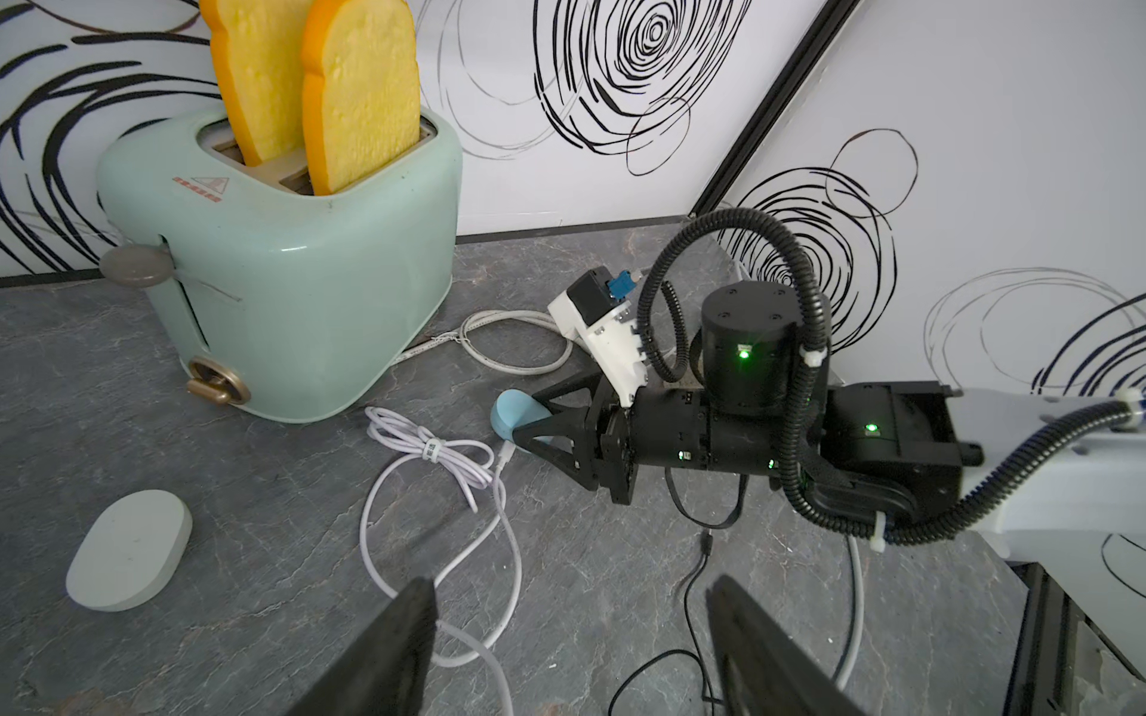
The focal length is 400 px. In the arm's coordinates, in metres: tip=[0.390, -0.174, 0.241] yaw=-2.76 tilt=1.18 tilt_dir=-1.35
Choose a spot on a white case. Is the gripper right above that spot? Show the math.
White case: pixel (126, 559)
Going straight down, the gripper lands at: (443, 668)
Error right in the image ≈ -0.186 m
Error up in the image ≈ 0.041 m
Image right, in the arm's axes = (cos(yaw), sin(yaw)) = (cos(-2.76), sin(-2.76)) = (-0.928, -0.372)
Image up, in the arm's axes = (-sin(yaw), cos(yaw)) = (0.372, -0.928)
Move = error right × image right + error up × image up = -0.186 × (-0.928, -0.372) + 0.041 × (0.372, -0.928) = (0.188, 0.031) m
New position = tip + move = (0.390, -0.174) + (0.188, 0.031) = (0.578, -0.143) m
Length of the move = √(0.188² + 0.031²) = 0.191 m
Lined up (within 0.02 m)? 0.191 ≥ 0.02, so no
